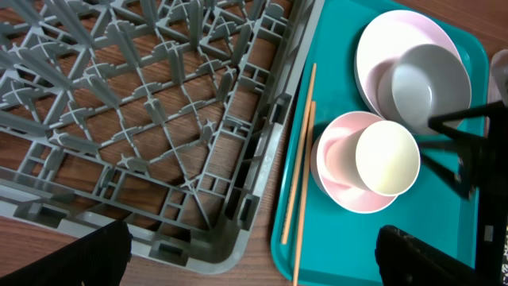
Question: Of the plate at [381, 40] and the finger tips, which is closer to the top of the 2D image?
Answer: The plate at [381, 40].

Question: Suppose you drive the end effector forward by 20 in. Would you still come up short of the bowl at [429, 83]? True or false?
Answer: False.

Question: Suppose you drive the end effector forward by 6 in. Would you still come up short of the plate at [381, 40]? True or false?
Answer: True.

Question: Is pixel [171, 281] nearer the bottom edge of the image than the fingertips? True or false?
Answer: True.

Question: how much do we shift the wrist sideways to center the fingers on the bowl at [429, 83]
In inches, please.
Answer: 10.1 in right.

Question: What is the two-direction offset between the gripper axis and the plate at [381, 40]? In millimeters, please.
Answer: 186 mm right, then 43 mm up.

